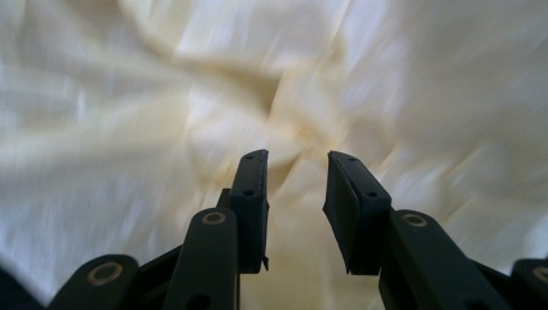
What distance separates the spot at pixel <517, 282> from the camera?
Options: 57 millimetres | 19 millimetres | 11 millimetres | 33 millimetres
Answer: 57 millimetres
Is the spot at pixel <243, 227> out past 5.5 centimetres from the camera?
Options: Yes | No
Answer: Yes
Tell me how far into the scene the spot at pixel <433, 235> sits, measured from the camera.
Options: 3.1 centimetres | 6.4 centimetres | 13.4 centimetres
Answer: 6.4 centimetres
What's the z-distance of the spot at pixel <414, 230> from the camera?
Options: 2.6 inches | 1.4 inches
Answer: 2.6 inches
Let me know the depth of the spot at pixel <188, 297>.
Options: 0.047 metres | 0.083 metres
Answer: 0.047 metres
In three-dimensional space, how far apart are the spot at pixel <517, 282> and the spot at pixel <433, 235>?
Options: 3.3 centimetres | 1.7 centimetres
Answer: 1.7 centimetres
